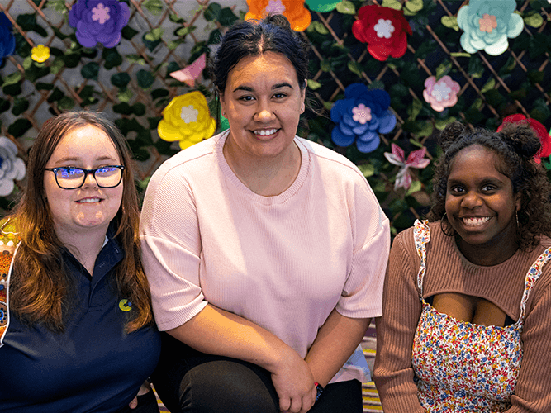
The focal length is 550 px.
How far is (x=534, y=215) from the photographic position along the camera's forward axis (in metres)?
1.24

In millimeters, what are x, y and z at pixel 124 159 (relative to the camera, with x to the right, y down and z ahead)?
(-331, -102, 1193)

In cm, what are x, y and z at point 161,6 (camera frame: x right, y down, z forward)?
(-48, -84, 228)

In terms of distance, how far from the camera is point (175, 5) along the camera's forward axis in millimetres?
2409

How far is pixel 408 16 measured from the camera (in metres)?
2.32

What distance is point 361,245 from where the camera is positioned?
4.30 ft

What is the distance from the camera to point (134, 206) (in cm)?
126

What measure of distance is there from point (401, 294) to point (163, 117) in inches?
57.2

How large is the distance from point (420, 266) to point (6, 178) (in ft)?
6.26

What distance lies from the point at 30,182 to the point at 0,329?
0.98 feet

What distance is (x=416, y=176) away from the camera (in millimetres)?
2470

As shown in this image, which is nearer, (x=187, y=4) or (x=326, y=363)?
(x=326, y=363)

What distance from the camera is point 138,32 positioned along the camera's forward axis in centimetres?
236

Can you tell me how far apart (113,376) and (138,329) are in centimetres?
11

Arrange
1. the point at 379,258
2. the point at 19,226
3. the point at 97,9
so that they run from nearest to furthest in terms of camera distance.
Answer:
1. the point at 19,226
2. the point at 379,258
3. the point at 97,9

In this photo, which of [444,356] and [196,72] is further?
[196,72]

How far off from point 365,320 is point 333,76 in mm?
1355

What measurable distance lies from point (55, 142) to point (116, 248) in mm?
261

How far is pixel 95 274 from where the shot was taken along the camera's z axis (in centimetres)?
114

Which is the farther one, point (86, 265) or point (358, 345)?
point (358, 345)

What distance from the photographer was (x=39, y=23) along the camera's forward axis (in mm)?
2369

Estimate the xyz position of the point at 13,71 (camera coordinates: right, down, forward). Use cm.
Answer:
(-116, -60, 240)

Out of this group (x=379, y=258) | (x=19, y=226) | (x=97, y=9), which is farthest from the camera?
(x=97, y=9)
